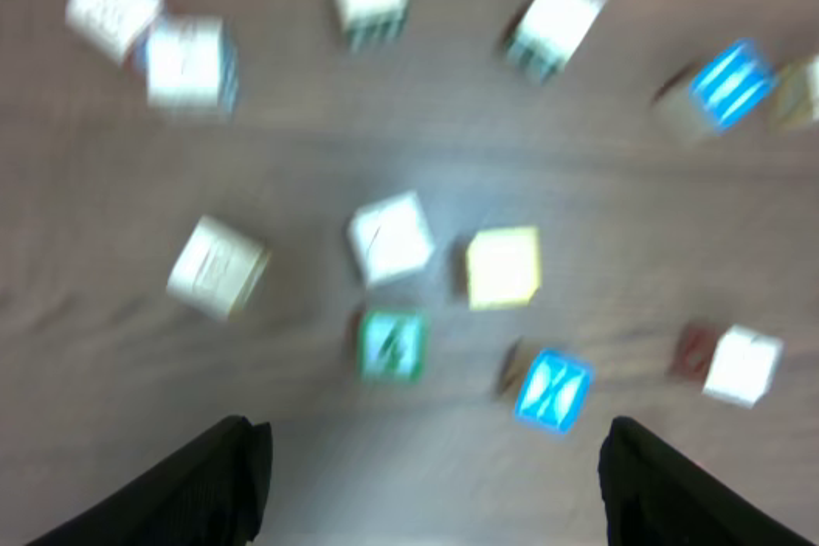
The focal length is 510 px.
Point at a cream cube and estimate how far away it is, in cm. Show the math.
Position in the image: (221, 264)
Opposite edges: (182, 251), (251, 289)
Size in pixels = √((251 − 182)² + (289 − 251)²) = 79 px
True size ≈ 3.4 cm
Depth = focal length × true size ÷ size in pixels = 510 × 3.4 ÷ 79 = 21.9 cm
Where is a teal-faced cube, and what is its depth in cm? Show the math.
Position in the image: (393, 329)
Opposite edges: (359, 345), (425, 345)
Size in pixels = 425 − 359 = 66 px
True size ≈ 3.1 cm
Depth = focal length × true size ÷ size in pixels = 510 × 3.1 ÷ 66 = 24.0 cm
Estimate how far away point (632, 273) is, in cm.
27.9
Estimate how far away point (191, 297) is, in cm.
25.2
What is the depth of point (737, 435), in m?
0.288
